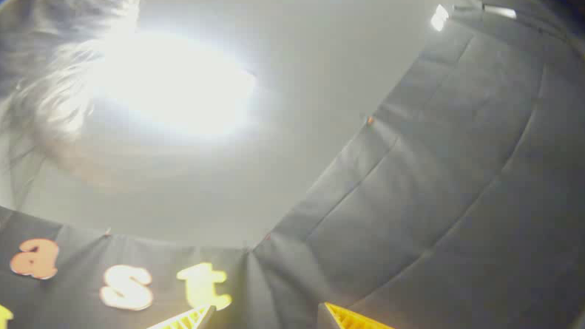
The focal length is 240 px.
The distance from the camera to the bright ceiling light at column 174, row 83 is 53.7 cm.
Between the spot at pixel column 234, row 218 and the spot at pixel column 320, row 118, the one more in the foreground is the spot at pixel column 320, row 118.
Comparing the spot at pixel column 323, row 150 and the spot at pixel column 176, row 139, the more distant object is the spot at pixel column 323, row 150.
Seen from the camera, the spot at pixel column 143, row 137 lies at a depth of 63.0 cm.
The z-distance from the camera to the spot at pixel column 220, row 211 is 89.2 cm.
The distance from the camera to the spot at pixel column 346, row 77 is 62.6 cm.
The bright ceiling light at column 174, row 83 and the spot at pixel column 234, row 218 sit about 61.2 cm from each other.
